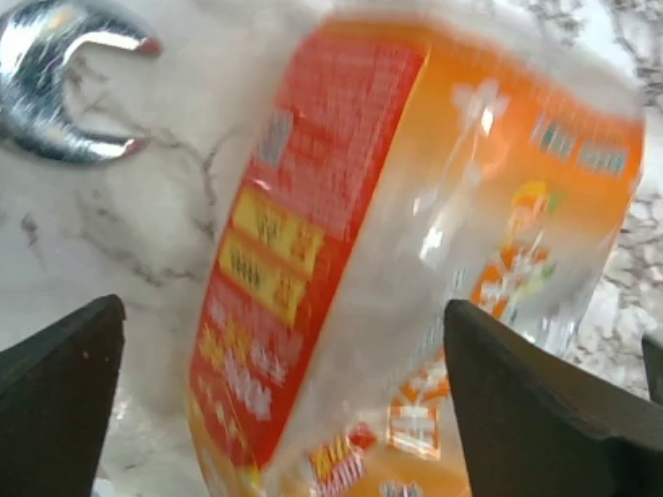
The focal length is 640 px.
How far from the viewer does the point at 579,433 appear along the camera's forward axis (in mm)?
76

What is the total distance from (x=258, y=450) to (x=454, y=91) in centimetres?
9.5

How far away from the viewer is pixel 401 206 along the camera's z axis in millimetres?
141

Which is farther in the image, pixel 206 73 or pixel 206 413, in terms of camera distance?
pixel 206 73

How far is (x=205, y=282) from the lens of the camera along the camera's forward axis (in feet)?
0.688

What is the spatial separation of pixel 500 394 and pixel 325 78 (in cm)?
8.5

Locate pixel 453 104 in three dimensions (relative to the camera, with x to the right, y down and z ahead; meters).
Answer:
(0.026, -0.031, 0.137)

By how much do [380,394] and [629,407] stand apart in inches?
3.44

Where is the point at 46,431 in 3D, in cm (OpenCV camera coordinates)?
(-4.7, 3.0, 10.4)

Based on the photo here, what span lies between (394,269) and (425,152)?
2.8 cm

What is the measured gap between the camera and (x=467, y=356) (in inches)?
5.02

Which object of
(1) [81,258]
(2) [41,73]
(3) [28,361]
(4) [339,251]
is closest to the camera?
(3) [28,361]

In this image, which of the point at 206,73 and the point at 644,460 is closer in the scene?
the point at 644,460

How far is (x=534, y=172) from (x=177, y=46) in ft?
0.364

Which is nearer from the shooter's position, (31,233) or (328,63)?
(328,63)

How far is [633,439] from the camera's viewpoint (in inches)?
2.75

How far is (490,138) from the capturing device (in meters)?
0.141

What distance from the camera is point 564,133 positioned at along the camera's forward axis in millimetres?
152

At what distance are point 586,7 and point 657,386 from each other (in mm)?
173

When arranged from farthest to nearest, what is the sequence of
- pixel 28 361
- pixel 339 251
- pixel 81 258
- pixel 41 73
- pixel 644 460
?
pixel 81 258 > pixel 41 73 > pixel 339 251 > pixel 28 361 > pixel 644 460

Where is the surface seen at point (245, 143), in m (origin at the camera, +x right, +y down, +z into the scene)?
(-0.028, -0.035, 0.209)

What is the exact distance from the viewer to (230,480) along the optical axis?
16.2cm

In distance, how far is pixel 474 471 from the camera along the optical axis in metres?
0.123
